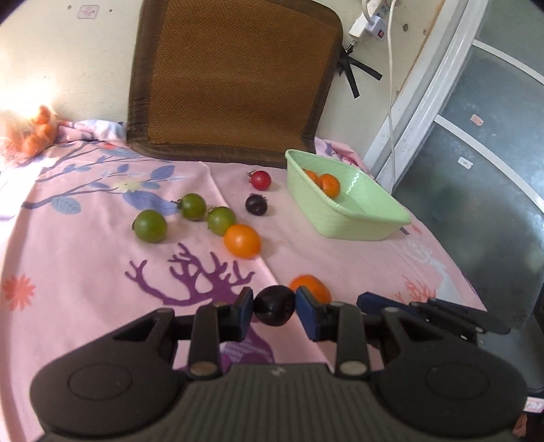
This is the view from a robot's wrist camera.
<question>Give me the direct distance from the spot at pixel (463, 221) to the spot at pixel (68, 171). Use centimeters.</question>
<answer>~76.6 centimeters</answer>
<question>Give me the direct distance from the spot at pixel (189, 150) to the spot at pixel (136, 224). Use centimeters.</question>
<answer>~20.8 centimeters</answer>
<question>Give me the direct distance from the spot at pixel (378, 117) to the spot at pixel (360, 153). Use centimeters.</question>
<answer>~12.1 centimeters</answer>
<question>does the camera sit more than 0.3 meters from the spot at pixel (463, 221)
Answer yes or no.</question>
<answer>yes</answer>
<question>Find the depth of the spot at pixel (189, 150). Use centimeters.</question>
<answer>The camera is 35.7 centimeters from the spot at pixel (189, 150).</answer>
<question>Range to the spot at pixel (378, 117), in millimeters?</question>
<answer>Roughly 612 millimeters.</answer>
